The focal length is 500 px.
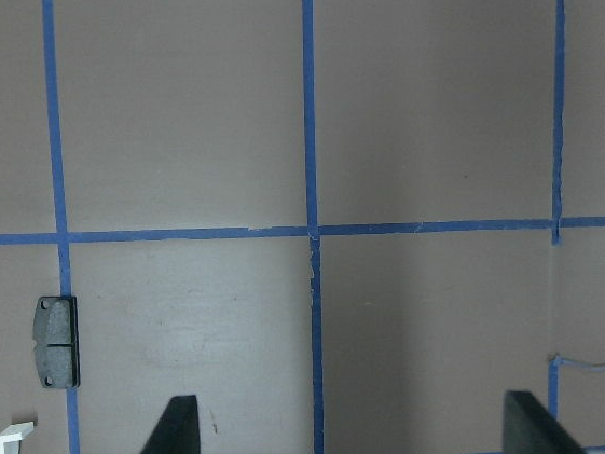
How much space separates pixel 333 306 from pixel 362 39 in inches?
10.21

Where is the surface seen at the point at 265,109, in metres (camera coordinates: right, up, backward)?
(-0.035, 0.112, -0.476)

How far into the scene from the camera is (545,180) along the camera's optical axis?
491 millimetres

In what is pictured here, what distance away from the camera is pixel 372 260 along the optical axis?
1.613 ft

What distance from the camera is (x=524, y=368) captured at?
50.7 cm

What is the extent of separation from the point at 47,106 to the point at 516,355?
517 mm

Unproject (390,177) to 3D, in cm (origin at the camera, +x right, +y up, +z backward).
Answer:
(8.6, 4.8, -48.6)

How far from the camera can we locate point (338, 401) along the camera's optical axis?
19.78 inches

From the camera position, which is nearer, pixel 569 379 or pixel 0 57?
pixel 0 57

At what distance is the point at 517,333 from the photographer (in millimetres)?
503

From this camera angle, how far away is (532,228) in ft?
1.624

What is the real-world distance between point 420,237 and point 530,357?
0.554 feet

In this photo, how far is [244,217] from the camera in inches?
19.05

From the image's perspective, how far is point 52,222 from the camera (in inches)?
18.83

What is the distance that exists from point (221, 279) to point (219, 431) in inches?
6.04

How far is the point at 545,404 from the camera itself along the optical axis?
510mm

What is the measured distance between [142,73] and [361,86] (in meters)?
0.206

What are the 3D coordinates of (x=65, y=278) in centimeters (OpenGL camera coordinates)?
(-22.8, -5.0, -48.3)

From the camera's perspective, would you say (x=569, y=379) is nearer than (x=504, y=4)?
No

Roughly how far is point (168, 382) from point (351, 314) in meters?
0.192
